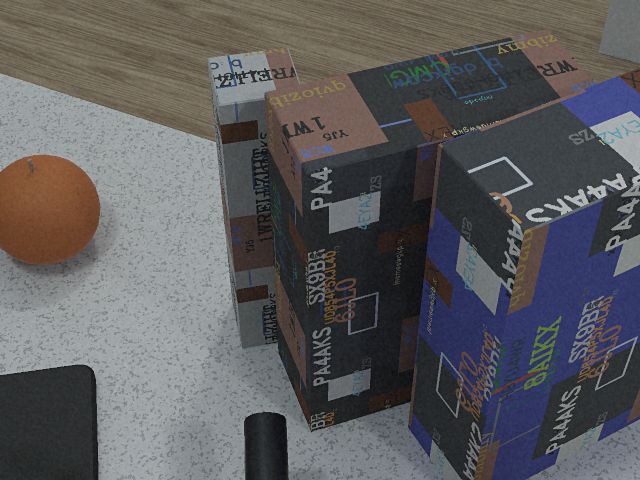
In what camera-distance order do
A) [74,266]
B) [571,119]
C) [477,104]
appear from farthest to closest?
[74,266] → [477,104] → [571,119]

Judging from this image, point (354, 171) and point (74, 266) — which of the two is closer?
point (354, 171)

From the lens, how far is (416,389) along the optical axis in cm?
56.4

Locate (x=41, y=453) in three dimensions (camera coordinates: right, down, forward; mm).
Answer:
(-159, 122, 578)

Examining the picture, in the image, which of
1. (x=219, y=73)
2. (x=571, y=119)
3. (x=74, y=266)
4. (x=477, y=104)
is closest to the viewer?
(x=571, y=119)

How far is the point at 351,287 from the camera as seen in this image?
514mm

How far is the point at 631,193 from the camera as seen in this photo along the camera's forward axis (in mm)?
423

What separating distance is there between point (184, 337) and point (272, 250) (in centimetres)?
10.5

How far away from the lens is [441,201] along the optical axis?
0.455m

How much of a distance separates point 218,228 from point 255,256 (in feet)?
0.452

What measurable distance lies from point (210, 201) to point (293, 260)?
224mm

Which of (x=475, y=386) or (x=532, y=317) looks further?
(x=475, y=386)

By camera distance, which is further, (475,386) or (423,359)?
(423,359)

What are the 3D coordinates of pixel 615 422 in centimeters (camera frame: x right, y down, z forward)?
(17.1, 10.5, 58.5)

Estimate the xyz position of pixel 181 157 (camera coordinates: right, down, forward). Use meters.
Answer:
(-0.104, -0.062, 0.765)

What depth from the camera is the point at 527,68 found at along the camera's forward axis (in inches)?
19.64

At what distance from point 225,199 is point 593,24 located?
1.630 m

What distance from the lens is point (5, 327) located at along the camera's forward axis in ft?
2.140

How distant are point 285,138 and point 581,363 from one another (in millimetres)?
187

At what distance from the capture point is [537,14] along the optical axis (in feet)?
6.718

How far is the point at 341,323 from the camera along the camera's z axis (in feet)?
1.746

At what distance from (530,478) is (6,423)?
30.4cm

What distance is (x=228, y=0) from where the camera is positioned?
2.086m
